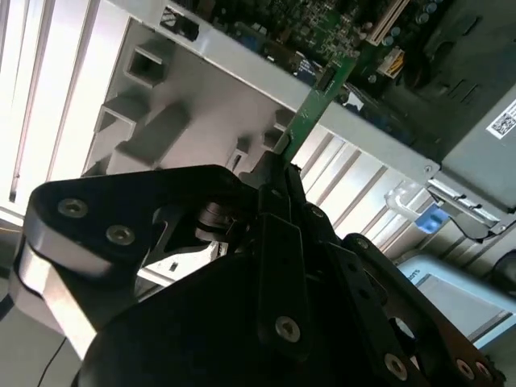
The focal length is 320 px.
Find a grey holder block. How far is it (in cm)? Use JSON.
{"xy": [149, 60], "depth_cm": 31.3}
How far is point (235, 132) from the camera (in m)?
0.36
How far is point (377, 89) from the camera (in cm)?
31.8
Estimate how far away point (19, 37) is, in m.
0.33
